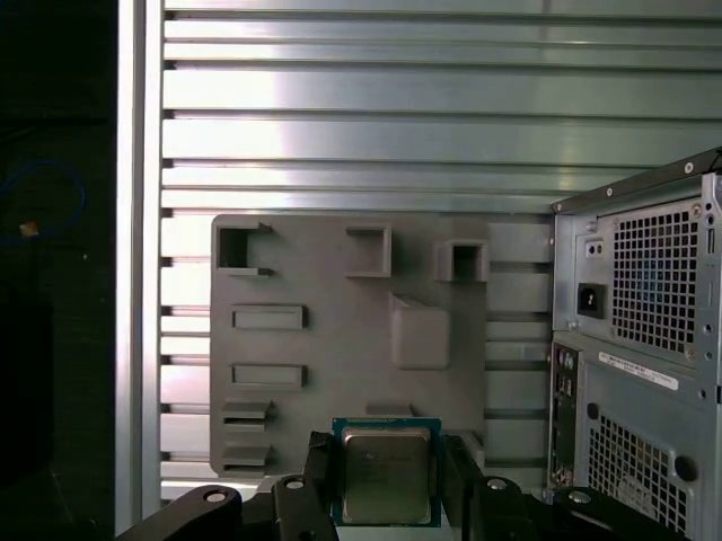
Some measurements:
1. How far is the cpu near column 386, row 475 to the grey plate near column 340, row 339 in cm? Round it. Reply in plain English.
The 3D distance between the cpu near column 386, row 475 and the grey plate near column 340, row 339 comes to 21 cm.
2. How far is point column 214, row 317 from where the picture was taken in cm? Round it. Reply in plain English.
In camera coordinates, point column 214, row 317 has a depth of 35 cm.
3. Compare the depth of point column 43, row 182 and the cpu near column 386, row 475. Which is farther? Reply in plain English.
Of point column 43, row 182 and the cpu near column 386, row 475, the camera is farther from point column 43, row 182.
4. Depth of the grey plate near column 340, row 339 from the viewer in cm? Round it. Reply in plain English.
The camera is separated from the grey plate near column 340, row 339 by 35 cm.
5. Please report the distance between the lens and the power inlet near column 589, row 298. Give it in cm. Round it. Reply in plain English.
The distance from the camera to the power inlet near column 589, row 298 is 32 cm.
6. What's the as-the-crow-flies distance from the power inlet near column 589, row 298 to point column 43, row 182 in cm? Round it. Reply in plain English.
The direct distance between the power inlet near column 589, row 298 and point column 43, row 182 works out to 138 cm.
